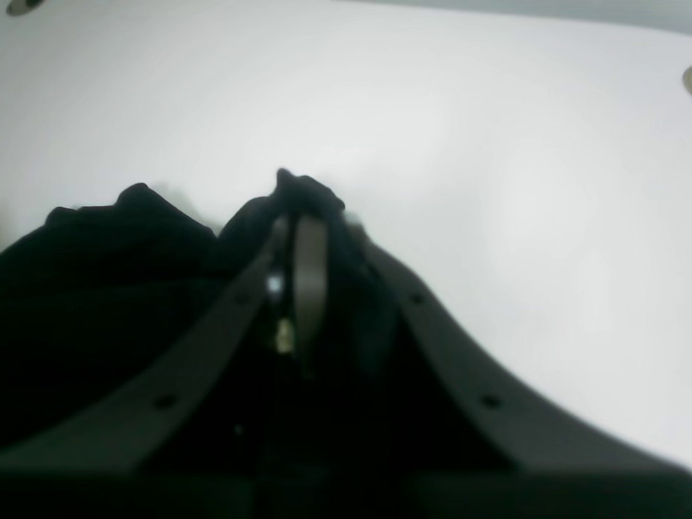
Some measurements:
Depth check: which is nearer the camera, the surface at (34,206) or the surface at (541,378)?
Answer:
surface at (541,378)
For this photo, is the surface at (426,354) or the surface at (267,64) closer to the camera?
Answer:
surface at (426,354)
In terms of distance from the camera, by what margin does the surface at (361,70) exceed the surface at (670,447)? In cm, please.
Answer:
19
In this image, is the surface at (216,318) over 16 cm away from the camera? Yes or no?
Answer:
no
